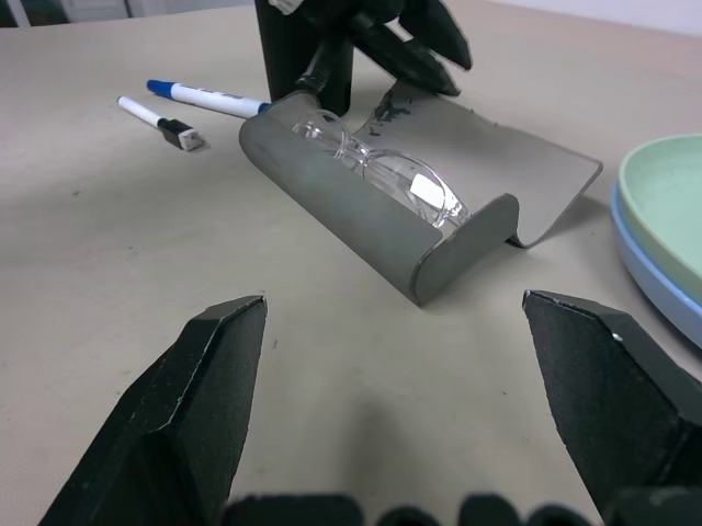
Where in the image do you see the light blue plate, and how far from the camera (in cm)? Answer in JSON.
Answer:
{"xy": [647, 278], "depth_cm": 14.7}

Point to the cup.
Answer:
(297, 54)

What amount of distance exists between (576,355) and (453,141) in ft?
0.624

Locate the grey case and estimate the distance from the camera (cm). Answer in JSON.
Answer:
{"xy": [362, 226], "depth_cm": 18.4}

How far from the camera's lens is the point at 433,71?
25.3cm

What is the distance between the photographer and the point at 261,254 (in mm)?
196

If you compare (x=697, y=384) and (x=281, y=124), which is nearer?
(x=697, y=384)

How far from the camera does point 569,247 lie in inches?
7.73

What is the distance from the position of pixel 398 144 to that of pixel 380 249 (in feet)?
0.348

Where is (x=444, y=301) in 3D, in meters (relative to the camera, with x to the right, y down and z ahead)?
(0.040, 0.015, 0.172)

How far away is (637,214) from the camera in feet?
0.489

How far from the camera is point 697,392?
0.198ft

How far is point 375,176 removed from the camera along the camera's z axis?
0.693 ft

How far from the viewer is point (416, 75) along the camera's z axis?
10.10 inches

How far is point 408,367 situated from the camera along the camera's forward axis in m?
0.148

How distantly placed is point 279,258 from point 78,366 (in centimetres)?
8.7

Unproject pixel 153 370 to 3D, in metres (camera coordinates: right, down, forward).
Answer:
(-0.031, 0.017, 0.069)

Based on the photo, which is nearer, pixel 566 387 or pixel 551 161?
pixel 566 387

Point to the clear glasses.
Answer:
(378, 170)

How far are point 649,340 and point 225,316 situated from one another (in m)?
0.073
